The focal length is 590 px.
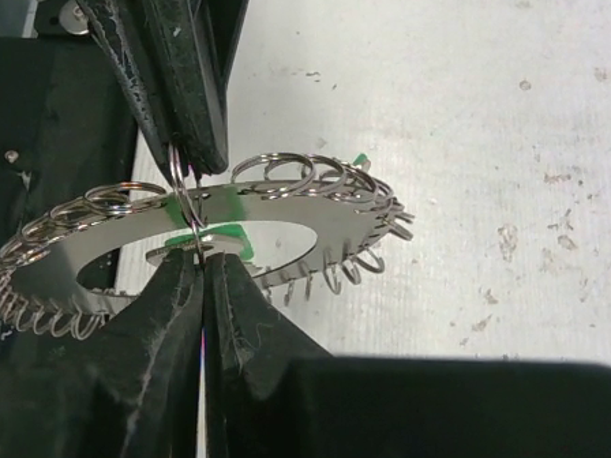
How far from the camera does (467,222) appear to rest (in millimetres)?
364

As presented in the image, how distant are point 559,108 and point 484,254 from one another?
105 mm

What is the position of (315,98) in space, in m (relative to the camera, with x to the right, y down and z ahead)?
(0.006, -0.083, 0.379)

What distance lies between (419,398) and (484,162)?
1.168 feet

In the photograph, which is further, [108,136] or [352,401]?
[108,136]

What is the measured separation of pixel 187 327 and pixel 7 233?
0.299 metres

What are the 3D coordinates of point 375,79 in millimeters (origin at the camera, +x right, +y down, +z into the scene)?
(44, -95, 383)

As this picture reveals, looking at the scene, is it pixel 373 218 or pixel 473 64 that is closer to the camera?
pixel 373 218

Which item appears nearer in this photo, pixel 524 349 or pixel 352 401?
pixel 352 401

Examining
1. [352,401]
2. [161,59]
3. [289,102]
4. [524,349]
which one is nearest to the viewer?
[352,401]

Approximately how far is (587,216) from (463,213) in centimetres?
7.0

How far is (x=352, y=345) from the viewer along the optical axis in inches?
13.56

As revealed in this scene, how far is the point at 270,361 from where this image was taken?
0.082 meters

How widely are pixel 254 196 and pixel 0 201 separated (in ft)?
0.885

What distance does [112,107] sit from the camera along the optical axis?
1.214 feet

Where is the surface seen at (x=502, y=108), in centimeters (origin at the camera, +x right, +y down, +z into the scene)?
(11.9, -7.5, 38.2)

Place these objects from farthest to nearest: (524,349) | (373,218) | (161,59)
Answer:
(524,349) > (373,218) > (161,59)

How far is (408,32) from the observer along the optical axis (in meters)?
0.392

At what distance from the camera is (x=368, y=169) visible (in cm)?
36.9

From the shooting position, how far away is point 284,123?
1.227 feet

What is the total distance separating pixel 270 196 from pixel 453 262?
0.750ft

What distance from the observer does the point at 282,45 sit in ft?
1.268

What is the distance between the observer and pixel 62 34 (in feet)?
1.240
